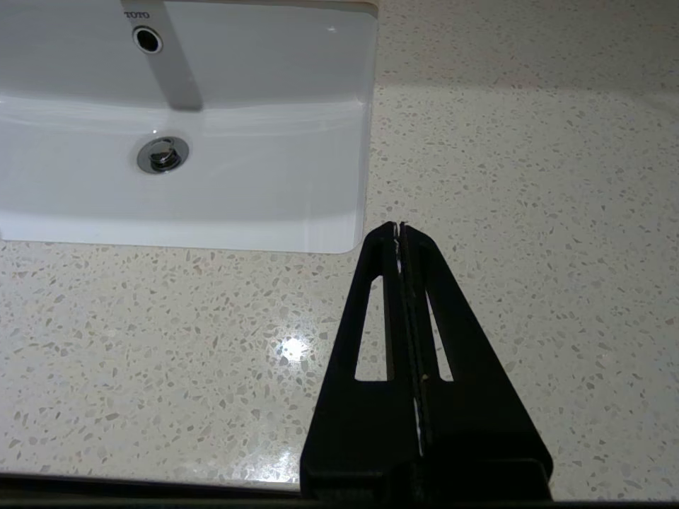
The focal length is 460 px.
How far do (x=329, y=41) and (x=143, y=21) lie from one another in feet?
0.477

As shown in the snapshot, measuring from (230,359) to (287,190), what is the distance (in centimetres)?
15.1

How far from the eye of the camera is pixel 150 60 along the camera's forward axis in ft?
1.277

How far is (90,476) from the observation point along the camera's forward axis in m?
0.230

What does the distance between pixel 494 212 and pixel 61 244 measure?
0.303 m

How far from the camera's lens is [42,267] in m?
0.311

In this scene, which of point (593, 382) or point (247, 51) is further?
point (247, 51)

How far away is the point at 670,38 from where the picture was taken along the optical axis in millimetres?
430

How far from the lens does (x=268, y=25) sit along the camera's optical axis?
0.372 m

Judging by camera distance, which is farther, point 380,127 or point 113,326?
point 380,127

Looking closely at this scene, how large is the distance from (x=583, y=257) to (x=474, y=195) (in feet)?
0.280

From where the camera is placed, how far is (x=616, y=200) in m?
0.318

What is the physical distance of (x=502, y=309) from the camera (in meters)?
0.275

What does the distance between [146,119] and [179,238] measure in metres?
0.138

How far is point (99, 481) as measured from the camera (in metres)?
0.228

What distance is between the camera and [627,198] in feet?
1.046

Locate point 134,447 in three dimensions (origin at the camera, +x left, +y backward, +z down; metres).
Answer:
(0.105, -0.238, 0.099)

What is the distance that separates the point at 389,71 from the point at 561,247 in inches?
8.94

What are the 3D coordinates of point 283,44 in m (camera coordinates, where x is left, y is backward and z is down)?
(0.046, -0.382, -0.175)

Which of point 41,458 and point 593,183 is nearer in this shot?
point 41,458

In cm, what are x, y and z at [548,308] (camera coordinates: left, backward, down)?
(-12.9, -27.3, 3.3)
